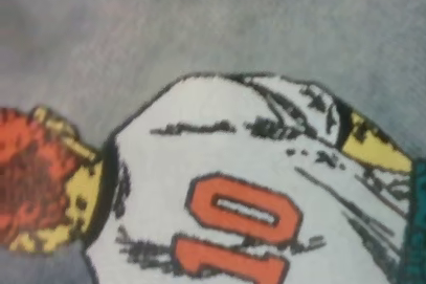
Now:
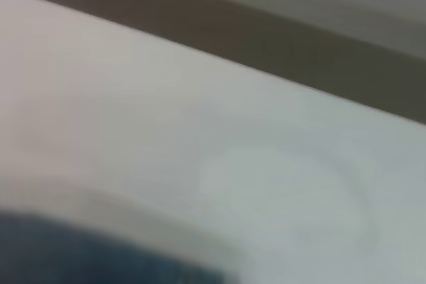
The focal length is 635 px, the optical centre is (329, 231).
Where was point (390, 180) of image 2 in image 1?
out of view
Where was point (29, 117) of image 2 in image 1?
out of view
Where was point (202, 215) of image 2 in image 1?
out of view
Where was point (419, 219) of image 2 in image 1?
out of view
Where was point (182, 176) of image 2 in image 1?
out of view
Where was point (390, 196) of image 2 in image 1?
out of view
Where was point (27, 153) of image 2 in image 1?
out of view
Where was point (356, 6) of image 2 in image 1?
out of view
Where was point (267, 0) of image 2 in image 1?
out of view
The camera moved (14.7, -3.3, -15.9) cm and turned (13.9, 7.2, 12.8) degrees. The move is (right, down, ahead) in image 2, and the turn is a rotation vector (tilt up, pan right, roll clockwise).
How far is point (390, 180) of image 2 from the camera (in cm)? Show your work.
Same point in image 1: out of view, so can't triangulate
Depth by eye ≈ 31.3 cm
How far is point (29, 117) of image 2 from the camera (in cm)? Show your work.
Same point in image 1: out of view, so can't triangulate
Depth by eye ≈ 33.8 cm
